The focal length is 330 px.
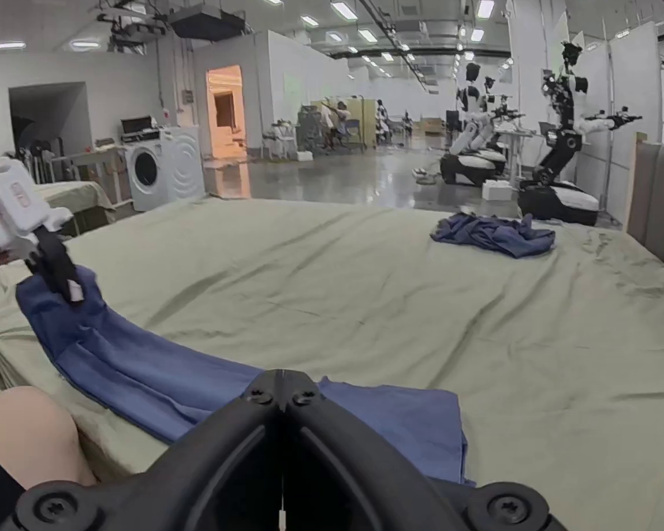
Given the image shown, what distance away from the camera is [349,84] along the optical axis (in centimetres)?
752.7

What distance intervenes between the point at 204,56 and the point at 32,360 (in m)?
8.703

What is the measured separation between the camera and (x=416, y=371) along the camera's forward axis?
0.434 m

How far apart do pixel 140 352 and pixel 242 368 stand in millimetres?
151

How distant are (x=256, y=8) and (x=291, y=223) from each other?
8537mm

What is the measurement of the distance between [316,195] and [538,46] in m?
5.092

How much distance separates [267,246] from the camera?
2.807 ft

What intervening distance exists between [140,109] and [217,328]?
8.309 metres

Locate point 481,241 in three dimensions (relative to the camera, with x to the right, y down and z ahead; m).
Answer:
(0.412, -0.059, 0.849)

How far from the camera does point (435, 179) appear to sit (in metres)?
4.258

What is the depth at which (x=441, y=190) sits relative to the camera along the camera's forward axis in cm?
382.5

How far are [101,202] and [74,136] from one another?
6447 millimetres

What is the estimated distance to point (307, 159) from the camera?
657.0 centimetres

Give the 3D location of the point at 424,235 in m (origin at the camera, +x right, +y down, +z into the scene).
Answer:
(0.270, -0.083, 0.937)

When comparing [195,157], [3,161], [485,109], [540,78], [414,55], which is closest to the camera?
[3,161]

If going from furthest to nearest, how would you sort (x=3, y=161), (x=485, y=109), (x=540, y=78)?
1. (x=540, y=78)
2. (x=485, y=109)
3. (x=3, y=161)

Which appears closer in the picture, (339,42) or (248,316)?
(248,316)

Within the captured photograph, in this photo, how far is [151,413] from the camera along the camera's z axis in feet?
1.056

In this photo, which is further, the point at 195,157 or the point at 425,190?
the point at 425,190

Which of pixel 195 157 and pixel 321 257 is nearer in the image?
pixel 321 257

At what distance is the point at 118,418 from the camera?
32.0cm

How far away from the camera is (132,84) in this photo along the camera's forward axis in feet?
19.807

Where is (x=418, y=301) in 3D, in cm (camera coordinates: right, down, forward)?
(16.3, 6.8, 60.7)
